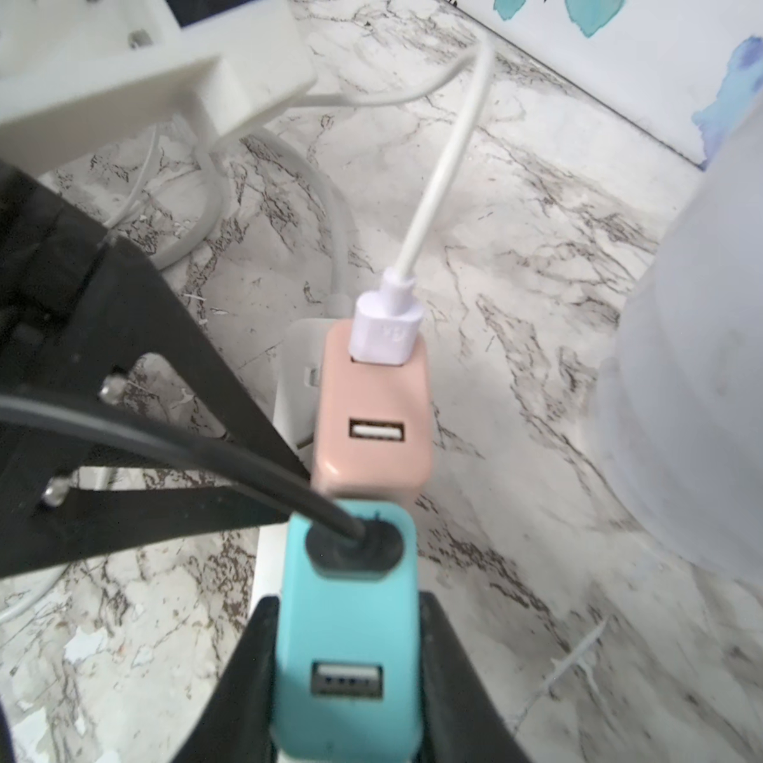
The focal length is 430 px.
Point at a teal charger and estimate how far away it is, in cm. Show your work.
Location: (346, 679)
Edges: (278, 631), (419, 631)
Size in pixels = 419 − 278 = 141 px
Actual size ≈ 2.4 cm
Depth = focal length × actual size ÷ size in pixels = 430 × 2.4 ÷ 141 = 7.3 cm
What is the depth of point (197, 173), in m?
0.240
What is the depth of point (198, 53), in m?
0.092
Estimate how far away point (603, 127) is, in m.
0.262
